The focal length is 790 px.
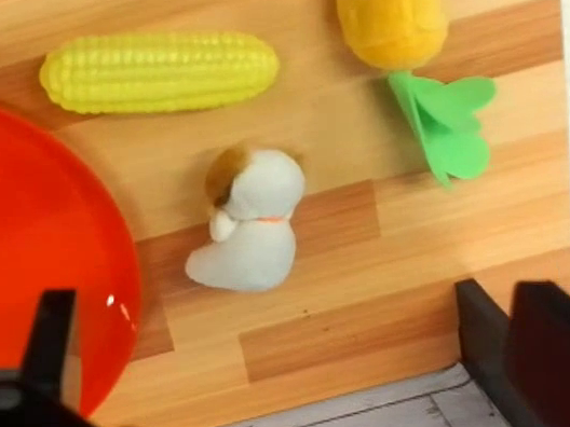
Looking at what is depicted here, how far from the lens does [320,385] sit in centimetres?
39.6

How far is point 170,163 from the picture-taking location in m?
0.340

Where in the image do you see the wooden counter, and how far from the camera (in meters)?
(336,327), 0.386 meters

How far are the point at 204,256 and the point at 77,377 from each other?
0.192 metres

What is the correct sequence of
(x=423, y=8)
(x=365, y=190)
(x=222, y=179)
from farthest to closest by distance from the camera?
1. (x=365, y=190)
2. (x=222, y=179)
3. (x=423, y=8)

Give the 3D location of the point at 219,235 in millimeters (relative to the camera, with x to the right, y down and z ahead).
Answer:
(-28, 9, 331)

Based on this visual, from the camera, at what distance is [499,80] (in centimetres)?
35.5

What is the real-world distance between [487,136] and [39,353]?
27.9 cm

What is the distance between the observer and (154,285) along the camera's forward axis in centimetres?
36.1

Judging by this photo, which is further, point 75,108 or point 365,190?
point 365,190

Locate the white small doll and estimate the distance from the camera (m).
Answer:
[255, 251], 0.330 m

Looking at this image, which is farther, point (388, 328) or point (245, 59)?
point (388, 328)

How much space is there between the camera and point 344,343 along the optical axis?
0.390 m

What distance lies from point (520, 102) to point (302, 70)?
9.7 cm

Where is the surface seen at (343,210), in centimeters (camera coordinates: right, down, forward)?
(2.5, -0.1, 36.5)

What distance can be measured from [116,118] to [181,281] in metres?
0.084

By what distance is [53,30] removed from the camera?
30.9 cm

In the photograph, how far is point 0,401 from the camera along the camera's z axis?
0.347 feet

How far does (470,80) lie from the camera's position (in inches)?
13.71

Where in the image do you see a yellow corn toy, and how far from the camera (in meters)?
(160, 73), 0.298 meters
